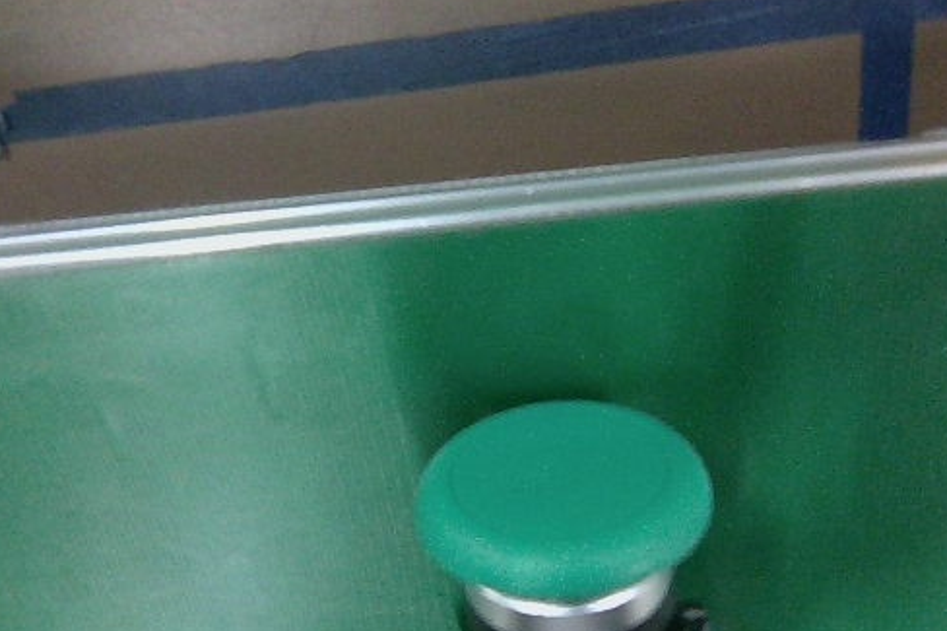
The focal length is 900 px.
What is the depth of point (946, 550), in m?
0.14
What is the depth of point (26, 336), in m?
0.13
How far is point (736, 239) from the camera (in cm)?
12.2
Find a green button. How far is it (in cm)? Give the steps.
Position in the image: (559, 499)
Edge pixels: (418, 501), (711, 501)
Apparent size = 711 - 418 = 293 px
True size ≈ 4.0 cm
Distance from the camera = focal length × true size / apparent size = 900 × 4.0 / 293 = 12.3 cm
